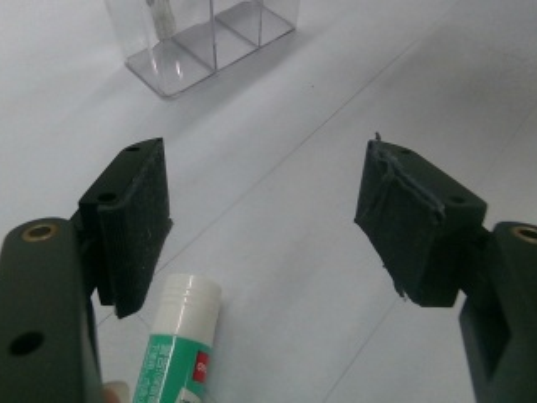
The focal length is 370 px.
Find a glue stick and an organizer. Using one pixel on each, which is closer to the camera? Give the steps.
Glue stick: at (177, 345), depth: about 13.6 cm
Organizer: at (202, 42), depth: about 23.0 cm
Comparison: 13.6 < 23.0
Closer: glue stick
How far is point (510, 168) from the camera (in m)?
0.21
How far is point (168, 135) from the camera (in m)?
0.23
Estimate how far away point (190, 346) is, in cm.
13.8
